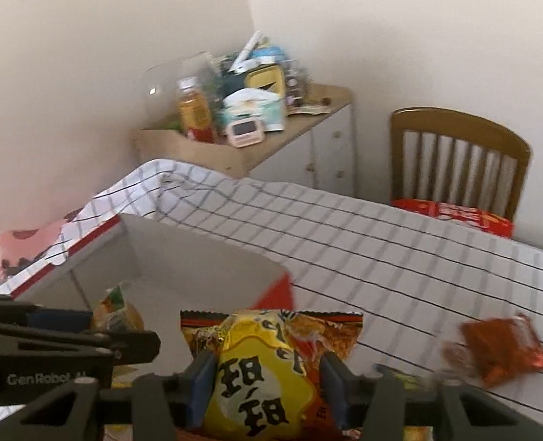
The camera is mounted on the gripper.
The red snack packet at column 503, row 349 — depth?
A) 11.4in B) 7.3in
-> A
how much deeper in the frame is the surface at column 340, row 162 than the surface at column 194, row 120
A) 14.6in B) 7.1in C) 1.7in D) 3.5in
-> A
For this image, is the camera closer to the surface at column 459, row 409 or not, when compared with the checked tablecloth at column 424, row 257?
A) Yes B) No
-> A
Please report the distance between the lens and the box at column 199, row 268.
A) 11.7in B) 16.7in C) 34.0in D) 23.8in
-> B
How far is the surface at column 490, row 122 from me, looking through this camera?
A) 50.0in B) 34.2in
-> B
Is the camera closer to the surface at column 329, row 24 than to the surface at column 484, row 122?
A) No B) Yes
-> A
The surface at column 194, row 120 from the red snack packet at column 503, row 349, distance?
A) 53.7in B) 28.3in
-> B
